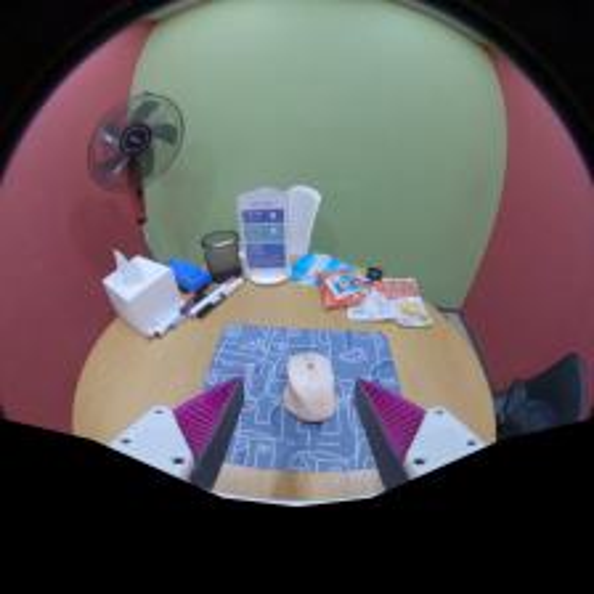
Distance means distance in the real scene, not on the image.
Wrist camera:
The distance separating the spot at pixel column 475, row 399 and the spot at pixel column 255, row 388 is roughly 15.1 inches.
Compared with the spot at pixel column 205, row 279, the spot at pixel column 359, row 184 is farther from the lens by 23.7 inches.
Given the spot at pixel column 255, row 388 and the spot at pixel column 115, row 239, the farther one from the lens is the spot at pixel column 115, row 239.
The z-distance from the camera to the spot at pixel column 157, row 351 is 14.1 inches.
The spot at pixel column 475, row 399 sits 11.2 inches from the camera.
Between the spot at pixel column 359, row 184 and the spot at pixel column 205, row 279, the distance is 38.3 inches.
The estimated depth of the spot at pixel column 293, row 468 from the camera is 8.9 inches.
